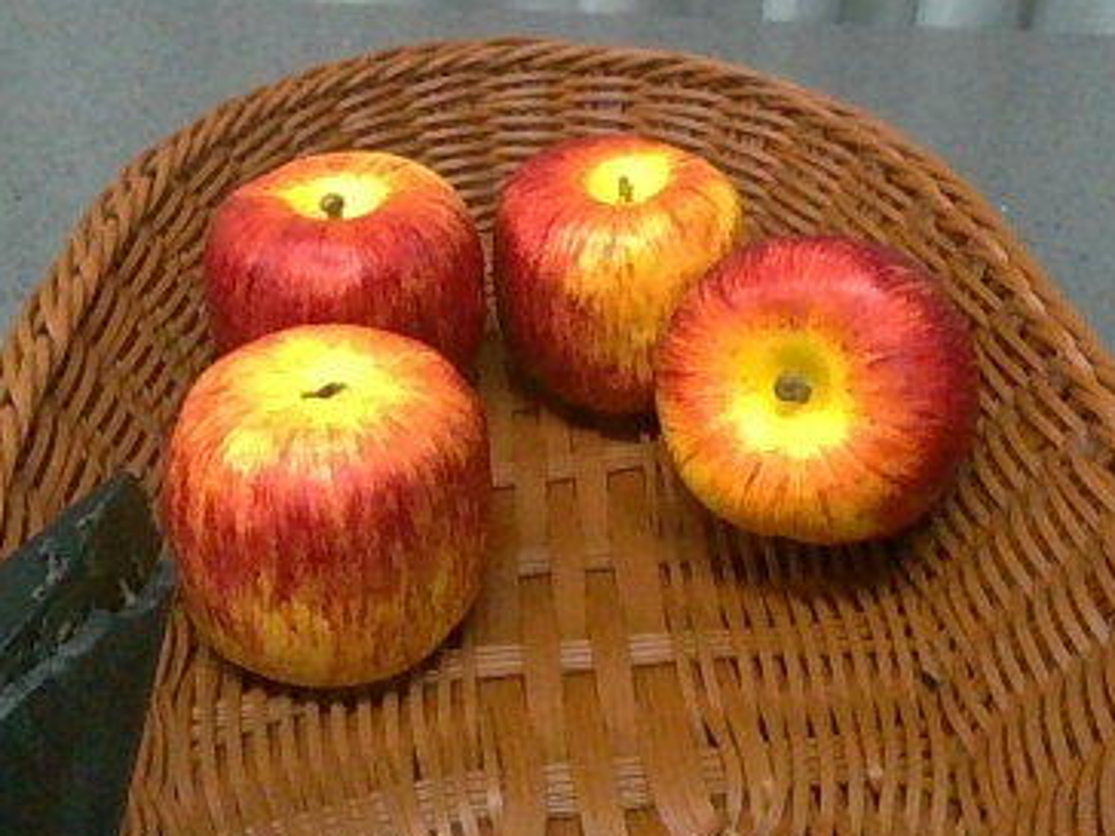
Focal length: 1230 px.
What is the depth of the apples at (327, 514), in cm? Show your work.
Actual size ≈ 7.3 cm
Opposite edges: (327, 326), (327, 687)
Apparent size = 687 - 326 = 361 px
Distance from the camera = focal length × actual size / apparent size = 1230 × 7.3 / 361 = 24.9 cm
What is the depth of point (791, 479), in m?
0.256
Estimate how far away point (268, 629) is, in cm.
23.3
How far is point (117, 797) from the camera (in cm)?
9.0
